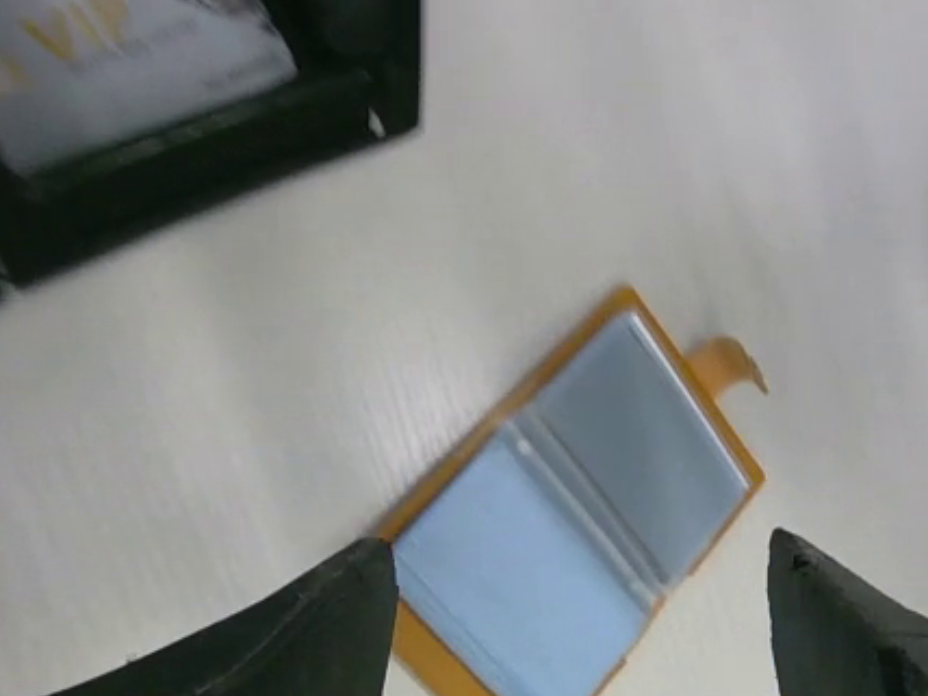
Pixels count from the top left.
need distance the white card at pixel x=92, y=35 to the card holder at pixel x=545, y=543
My estimate is 20.2 cm.
Give the true size of the card holder at pixel x=545, y=543 along its longest axis.
It comes to about 17.6 cm.
From this vantage point, how far off is the white card?
Approximately 22.7 cm.
What's the distance to the card holder at pixel x=545, y=543 from the camera position?
Approximately 29.9 cm.
